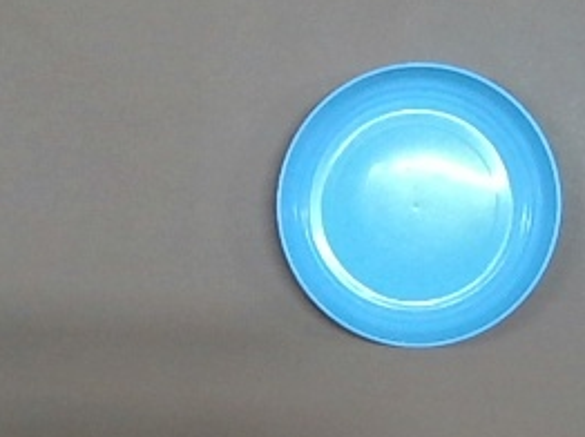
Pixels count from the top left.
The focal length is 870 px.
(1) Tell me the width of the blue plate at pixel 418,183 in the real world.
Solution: That'd be about 19.7 cm.
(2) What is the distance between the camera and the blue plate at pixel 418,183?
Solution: Estimated at 61.8 cm.
